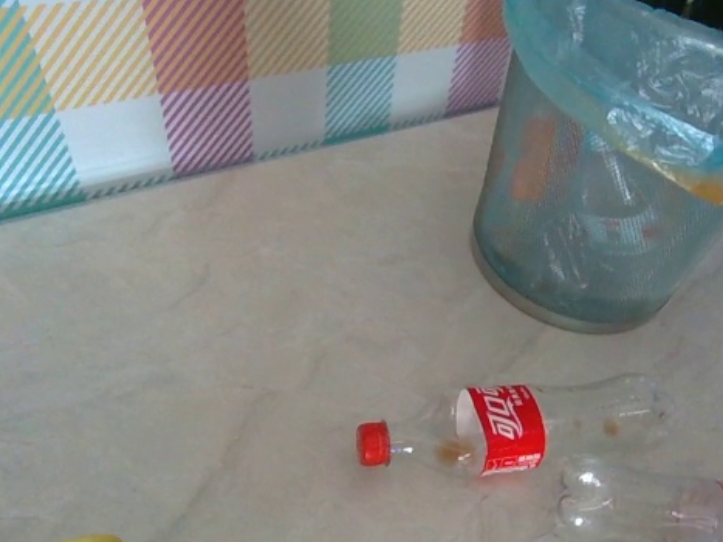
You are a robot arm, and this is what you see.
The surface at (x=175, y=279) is 0.000 m above the table.
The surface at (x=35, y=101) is 0.090 m above the table.
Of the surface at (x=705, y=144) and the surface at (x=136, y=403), the surface at (x=136, y=403) is lower.
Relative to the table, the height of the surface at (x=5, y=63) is 0.124 m.
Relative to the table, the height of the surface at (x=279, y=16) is 0.136 m.
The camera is 0.414 m above the table.
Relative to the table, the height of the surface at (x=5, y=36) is 0.145 m.
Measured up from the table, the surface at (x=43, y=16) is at 0.157 m.
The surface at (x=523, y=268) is 0.044 m above the table.
